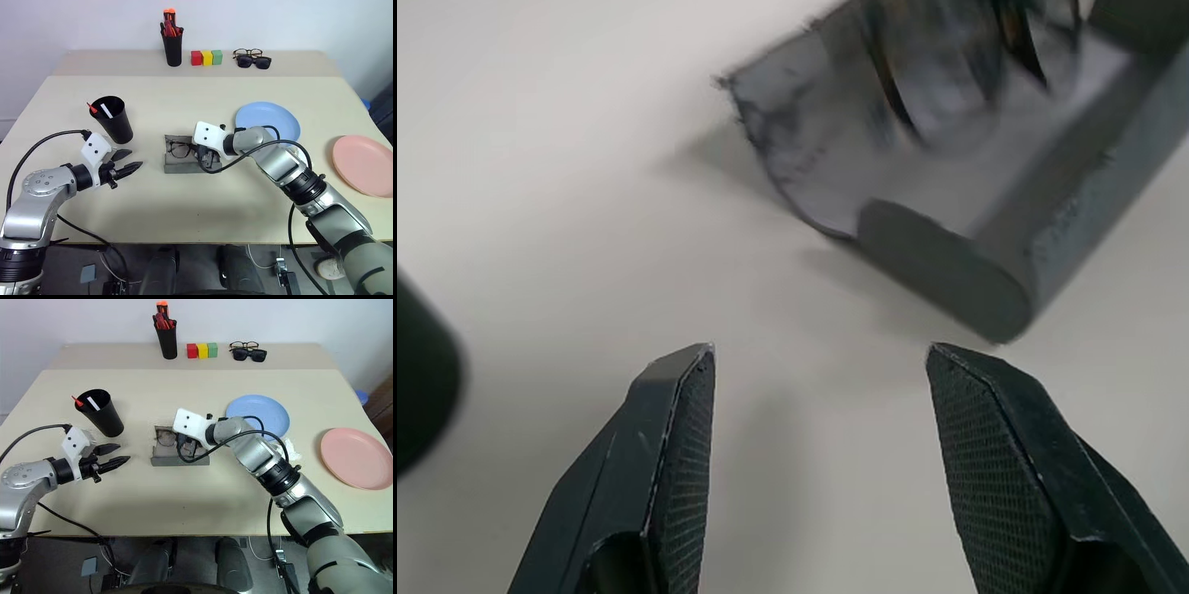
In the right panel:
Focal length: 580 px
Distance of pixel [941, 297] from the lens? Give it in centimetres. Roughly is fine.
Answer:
17 centimetres
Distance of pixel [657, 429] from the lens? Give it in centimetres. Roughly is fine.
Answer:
7 centimetres
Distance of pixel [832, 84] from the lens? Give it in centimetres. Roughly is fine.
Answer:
21 centimetres
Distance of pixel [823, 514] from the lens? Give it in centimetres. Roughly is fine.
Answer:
11 centimetres
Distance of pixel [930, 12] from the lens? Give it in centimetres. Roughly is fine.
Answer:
22 centimetres
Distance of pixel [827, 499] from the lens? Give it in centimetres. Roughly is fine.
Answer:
12 centimetres
